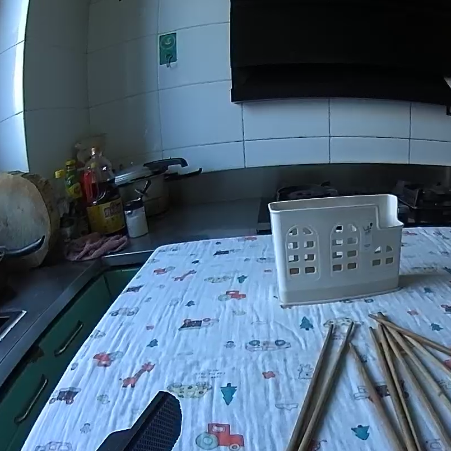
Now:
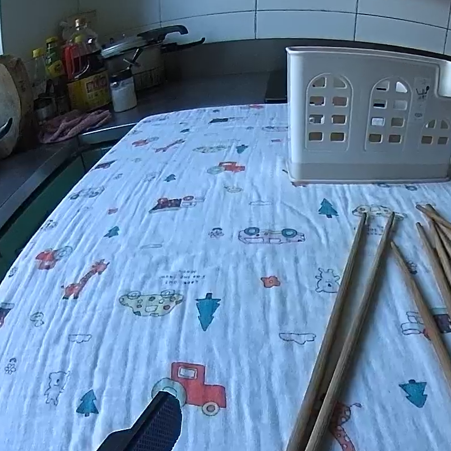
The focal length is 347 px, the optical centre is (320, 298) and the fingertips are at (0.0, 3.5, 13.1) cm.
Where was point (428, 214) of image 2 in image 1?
[378, 320]
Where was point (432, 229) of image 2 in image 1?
[380, 330]
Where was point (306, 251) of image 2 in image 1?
[292, 354]
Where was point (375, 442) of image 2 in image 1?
out of view
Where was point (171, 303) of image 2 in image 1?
[204, 390]
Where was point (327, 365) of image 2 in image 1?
[305, 419]
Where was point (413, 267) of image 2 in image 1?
[364, 358]
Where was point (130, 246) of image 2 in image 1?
[169, 354]
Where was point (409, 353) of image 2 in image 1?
[358, 410]
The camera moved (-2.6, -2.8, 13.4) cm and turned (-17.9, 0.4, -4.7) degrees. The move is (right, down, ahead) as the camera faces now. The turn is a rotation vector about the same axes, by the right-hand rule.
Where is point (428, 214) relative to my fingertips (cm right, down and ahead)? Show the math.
In image 1: (378, 320)
Lens distortion: too large to triangulate
Depth by eye ~ 31.3 cm
Right of the camera ~ 10.3 cm
Down from the camera ~ -8.0 cm
From the fingertips = (right, down, depth) - fingertips = (10.3, -8.0, 31.3) - (0.0, 3.5, 13.1) = (10.3, -11.5, 18.2) cm
Between the fingers? no
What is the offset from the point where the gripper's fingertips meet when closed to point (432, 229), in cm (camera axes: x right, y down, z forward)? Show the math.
In image 1: (380, 330)
Lens distortion: too large to triangulate
Depth by eye ~ 29.9 cm
Right of the camera ~ 10.1 cm
Down from the camera ~ -6.2 cm
From the fingertips = (right, down, depth) - fingertips = (10.1, -6.2, 29.9) - (0.0, 3.5, 13.1) = (10.1, -9.7, 16.8) cm
Between the fingers? no
